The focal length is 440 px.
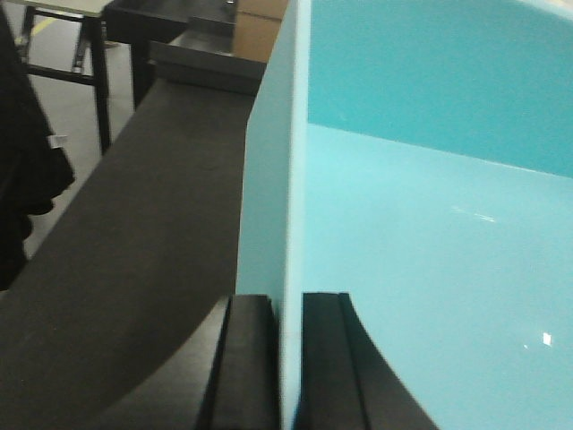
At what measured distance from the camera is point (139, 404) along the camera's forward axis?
70 millimetres

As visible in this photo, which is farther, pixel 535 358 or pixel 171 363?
pixel 535 358

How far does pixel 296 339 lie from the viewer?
89 millimetres

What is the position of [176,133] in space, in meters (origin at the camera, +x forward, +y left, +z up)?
(0.853, 0.190, 0.119)

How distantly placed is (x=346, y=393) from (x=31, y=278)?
1.807 feet

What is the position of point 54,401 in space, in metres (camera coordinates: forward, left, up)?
(0.417, 0.206, -0.192)

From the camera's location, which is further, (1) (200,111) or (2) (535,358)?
(1) (200,111)

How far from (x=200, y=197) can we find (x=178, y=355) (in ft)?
2.148

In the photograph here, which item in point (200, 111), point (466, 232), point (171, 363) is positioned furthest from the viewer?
point (200, 111)

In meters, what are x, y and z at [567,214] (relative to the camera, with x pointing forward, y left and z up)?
(0.268, -0.175, -0.011)

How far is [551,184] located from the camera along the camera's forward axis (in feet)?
0.915

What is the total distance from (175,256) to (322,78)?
0.455m

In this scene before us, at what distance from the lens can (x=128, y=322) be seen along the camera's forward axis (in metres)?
0.499

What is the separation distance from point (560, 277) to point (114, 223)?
1.767 feet

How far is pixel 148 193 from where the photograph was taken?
2.292 feet

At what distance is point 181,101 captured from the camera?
924mm

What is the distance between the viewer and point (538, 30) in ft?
0.656

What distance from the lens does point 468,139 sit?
243 mm

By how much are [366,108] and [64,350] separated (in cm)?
40.5

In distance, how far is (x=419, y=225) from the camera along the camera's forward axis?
238 millimetres

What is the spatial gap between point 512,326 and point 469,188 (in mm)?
77

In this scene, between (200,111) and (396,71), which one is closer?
(396,71)

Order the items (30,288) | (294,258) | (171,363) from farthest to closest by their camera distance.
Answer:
(30,288) > (294,258) > (171,363)
